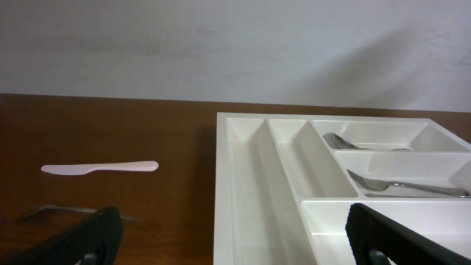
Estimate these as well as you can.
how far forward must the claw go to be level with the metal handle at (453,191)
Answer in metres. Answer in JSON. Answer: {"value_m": 0.22}
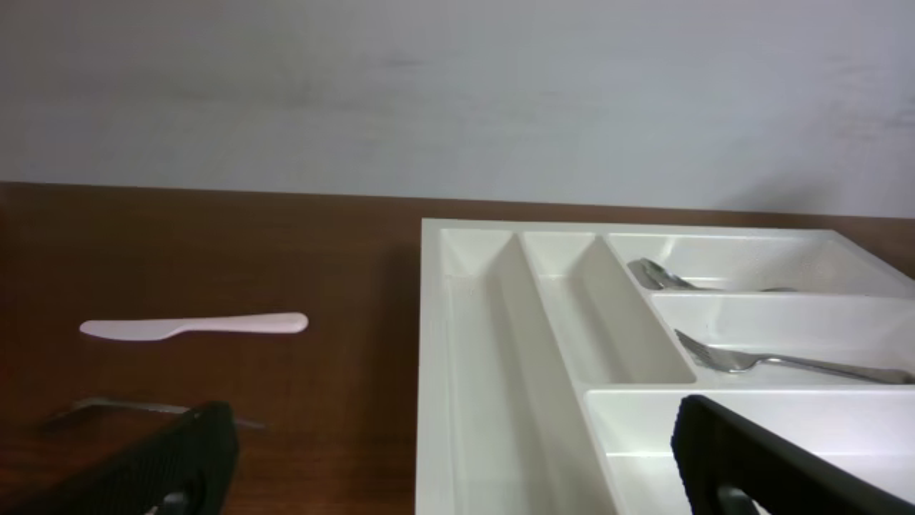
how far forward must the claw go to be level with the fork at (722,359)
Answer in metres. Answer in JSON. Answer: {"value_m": 0.23}
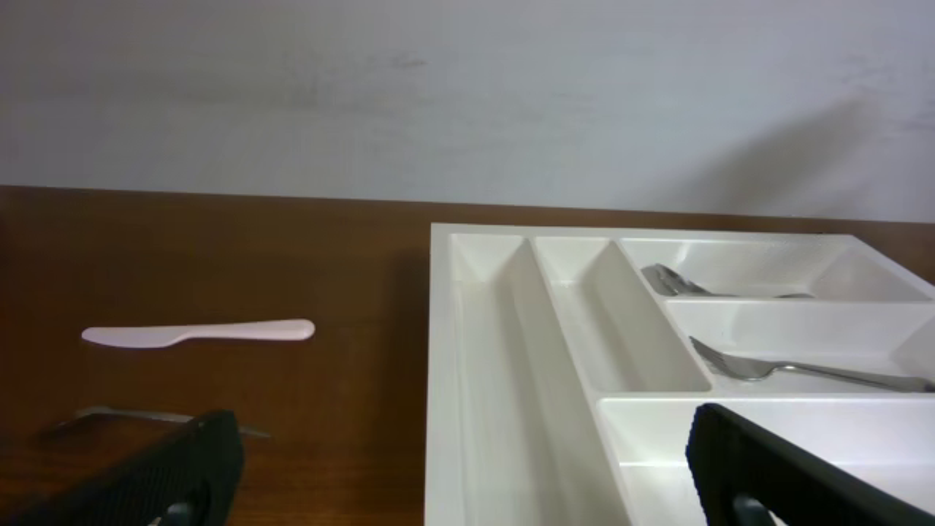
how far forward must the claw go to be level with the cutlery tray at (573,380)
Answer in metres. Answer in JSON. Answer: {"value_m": 0.17}
